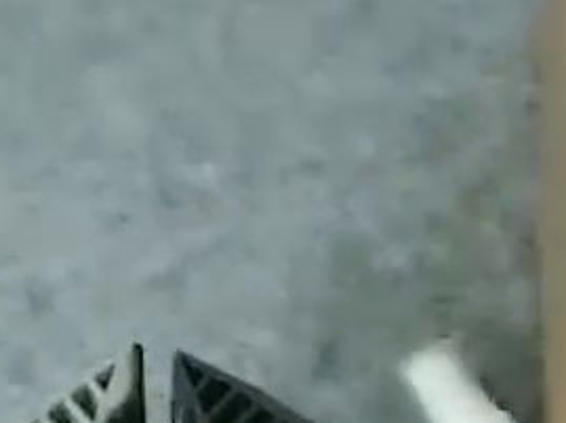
Operator: Estimate the distance between the camera and the surface at (417, 287).
1: 31.0 cm
2: 20.2 cm
3: 47.6 cm
Robot: 1: 31.0 cm
Operator: Check whether the distance from the camera to the surface at (207, 283) exceeds 50 cm.
1: Yes
2: No
Robot: 2: No
Operator: Would the surface at (182, 219) be more than 20 cm from the camera in this shot?
1: No
2: Yes
Robot: 2: Yes
Operator: Give the depth of the surface at (179, 47) relative to the camera.
1: 51.4 cm
2: 36.4 cm
Robot: 2: 36.4 cm
Operator: What's the depth to the surface at (167, 114)?
1: 69.2 cm
2: 35.0 cm
Robot: 2: 35.0 cm
Operator: Quick one: depth of the surface at (158, 175)?
1: 33.8 cm
2: 15.9 cm
Robot: 1: 33.8 cm
Operator: distance between the surface at (207, 283) and the surface at (158, 175)?
1: 1.6 cm
2: 4.8 cm
3: 2.7 cm
Robot: 2: 4.8 cm
Operator: Could you estimate how far the surface at (478, 211) is from the camera?
1: 52.0 cm
2: 20.0 cm
3: 32.3 cm
Robot: 3: 32.3 cm
